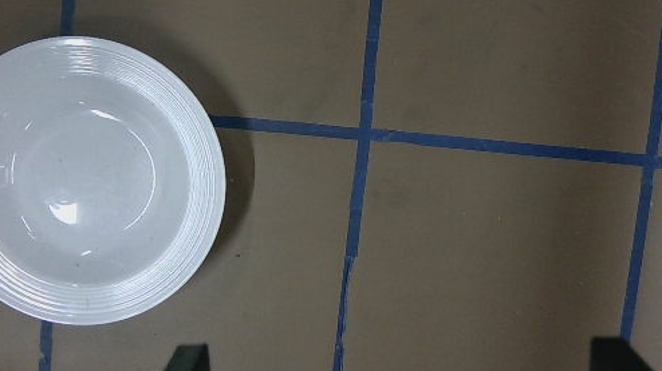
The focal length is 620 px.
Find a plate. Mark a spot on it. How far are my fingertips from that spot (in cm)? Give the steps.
Where the fingertips would meet: at (395, 354), depth ≈ 16.0 cm
Plate: at (81, 169), depth ≈ 50.3 cm
Ahead = object depth − fingertip depth = 50.3 − 16.0 = 34.3 cm
Right of the fingertips ≈ -22.9 cm
Down from the fingertips ≈ -2.6 cm
Straight-line distance = √(ahead² + right² + down²) = √(34.3² + (-22.9)² + (-2.6)²) = 41.3 cm
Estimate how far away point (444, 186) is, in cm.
51.6
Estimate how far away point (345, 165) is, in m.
0.51
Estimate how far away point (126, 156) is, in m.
0.50
